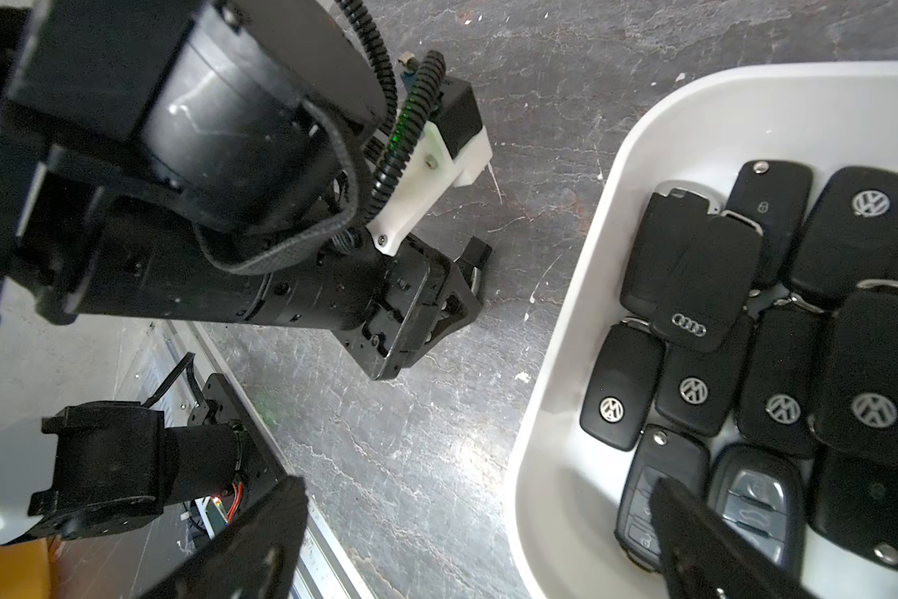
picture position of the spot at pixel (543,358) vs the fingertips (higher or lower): higher
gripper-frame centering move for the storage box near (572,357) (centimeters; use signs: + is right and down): [4.6, 2.8]
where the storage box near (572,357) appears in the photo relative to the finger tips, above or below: above
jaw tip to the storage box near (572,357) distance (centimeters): 10.8
